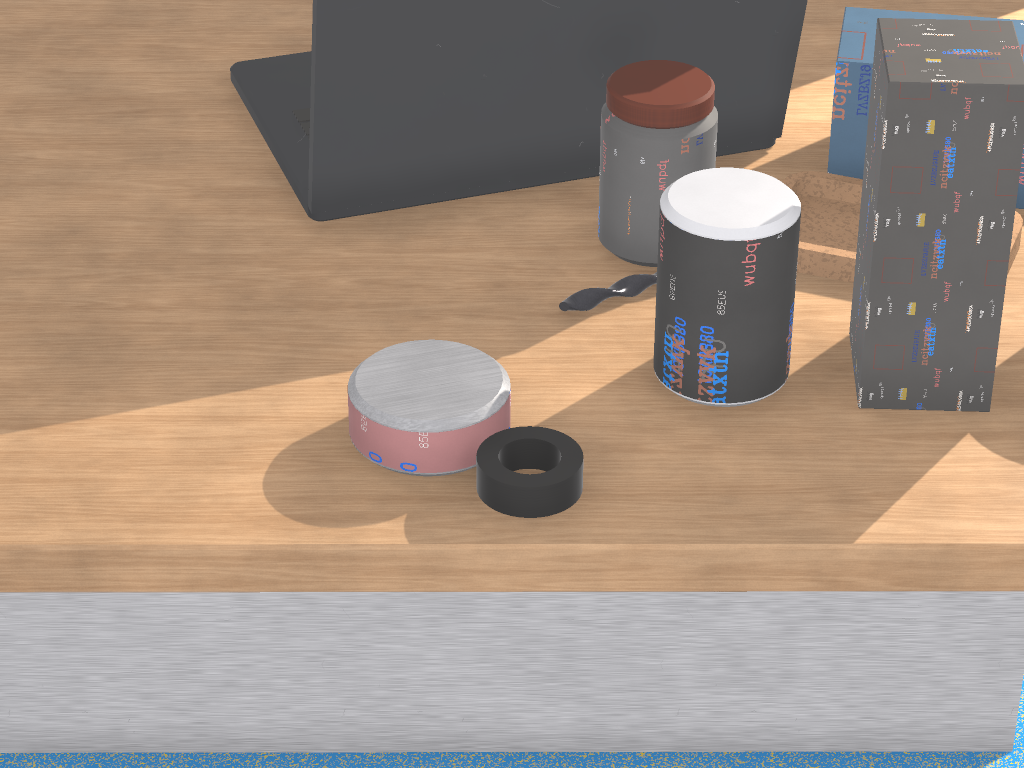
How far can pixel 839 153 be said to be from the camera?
1.557 metres

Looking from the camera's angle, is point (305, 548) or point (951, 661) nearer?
point (305, 548)

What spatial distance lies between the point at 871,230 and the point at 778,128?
0.968 feet

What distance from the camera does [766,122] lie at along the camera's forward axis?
160.3 centimetres

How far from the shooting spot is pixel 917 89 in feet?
4.156

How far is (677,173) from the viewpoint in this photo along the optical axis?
1458 mm

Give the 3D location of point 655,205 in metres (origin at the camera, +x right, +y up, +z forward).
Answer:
(0.082, 0.102, 1.468)

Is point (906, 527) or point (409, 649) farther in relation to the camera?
point (409, 649)

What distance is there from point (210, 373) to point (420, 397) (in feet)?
0.475

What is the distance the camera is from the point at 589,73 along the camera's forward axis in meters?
1.525

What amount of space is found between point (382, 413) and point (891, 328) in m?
0.272

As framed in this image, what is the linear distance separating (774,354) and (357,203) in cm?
30.6

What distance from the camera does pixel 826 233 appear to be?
5.002 feet

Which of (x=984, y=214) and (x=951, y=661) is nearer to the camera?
(x=984, y=214)

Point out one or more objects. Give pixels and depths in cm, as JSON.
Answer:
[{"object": "jar", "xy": [650, 149], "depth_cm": 144.8}]

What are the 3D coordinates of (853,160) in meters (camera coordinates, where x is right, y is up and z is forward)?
(0.208, 0.136, 1.558)

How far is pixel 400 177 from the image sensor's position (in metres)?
1.535

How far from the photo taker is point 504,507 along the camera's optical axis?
4.226 ft
